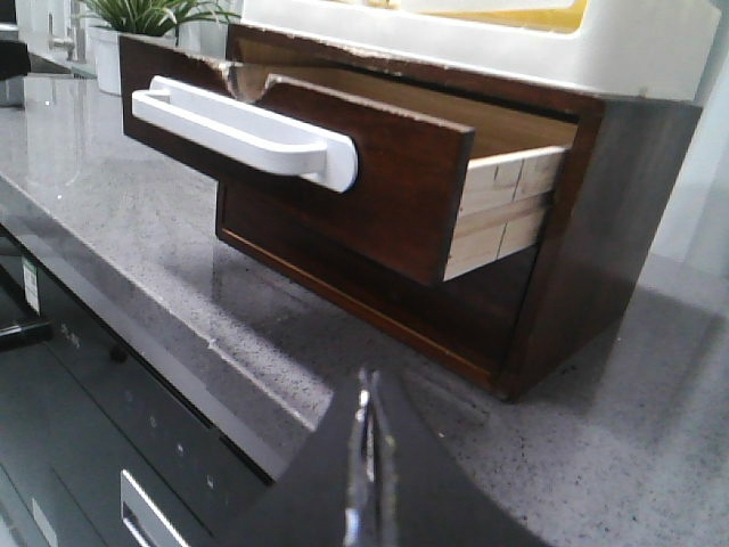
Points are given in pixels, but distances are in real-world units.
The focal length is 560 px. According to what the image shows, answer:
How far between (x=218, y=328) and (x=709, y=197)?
635 millimetres

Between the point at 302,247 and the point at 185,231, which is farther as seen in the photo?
the point at 185,231

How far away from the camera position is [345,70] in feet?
1.448

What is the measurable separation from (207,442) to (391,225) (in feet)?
0.844

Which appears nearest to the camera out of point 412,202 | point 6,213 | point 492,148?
point 412,202

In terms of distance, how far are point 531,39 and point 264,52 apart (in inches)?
9.76

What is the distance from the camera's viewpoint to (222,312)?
17.64 inches

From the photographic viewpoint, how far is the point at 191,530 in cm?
50.0

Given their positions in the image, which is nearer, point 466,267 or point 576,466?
point 466,267

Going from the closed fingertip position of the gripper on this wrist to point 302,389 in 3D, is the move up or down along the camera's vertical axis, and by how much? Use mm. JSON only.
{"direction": "down", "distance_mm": 53}

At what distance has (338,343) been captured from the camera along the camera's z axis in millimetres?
432

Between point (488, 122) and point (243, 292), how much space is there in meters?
0.251

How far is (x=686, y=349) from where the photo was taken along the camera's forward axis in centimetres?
51.6

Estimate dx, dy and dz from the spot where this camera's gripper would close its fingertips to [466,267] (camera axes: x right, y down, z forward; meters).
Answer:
(0.052, -0.029, 0.185)

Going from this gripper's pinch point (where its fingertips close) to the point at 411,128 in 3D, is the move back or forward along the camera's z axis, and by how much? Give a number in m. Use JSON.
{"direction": "forward", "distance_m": 0.152}

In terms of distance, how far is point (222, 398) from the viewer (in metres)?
0.406

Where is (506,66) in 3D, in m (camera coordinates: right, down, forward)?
(0.085, -0.121, 0.349)

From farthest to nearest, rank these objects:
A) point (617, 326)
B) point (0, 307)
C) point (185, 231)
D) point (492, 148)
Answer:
point (0, 307), point (185, 231), point (617, 326), point (492, 148)

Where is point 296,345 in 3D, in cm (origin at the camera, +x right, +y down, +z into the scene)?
(-5.4, 6.3, 42.0)

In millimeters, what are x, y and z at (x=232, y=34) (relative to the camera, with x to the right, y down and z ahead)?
(-123, -205, 507)

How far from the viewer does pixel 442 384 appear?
0.398 meters

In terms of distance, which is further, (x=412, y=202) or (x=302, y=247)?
(x=302, y=247)

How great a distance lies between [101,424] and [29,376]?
0.226 metres

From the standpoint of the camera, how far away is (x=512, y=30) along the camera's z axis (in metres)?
0.341

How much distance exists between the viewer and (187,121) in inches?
13.13

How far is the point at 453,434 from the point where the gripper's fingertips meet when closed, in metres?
0.251

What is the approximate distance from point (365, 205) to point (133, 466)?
1.394 feet
